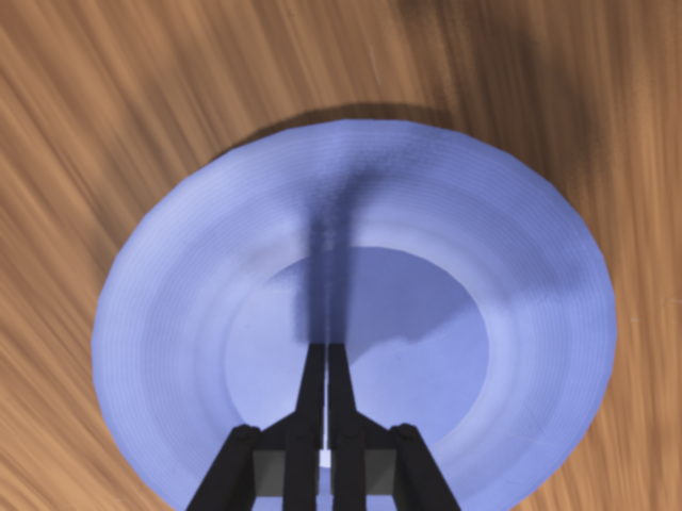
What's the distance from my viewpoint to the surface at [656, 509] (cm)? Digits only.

18.4

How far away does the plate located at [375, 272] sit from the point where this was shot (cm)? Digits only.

12.4

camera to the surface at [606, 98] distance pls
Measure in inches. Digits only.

4.4

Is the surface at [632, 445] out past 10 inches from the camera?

no

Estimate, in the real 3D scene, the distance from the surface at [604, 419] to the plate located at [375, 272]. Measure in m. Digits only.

0.145

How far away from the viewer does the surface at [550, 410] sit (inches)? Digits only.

5.4

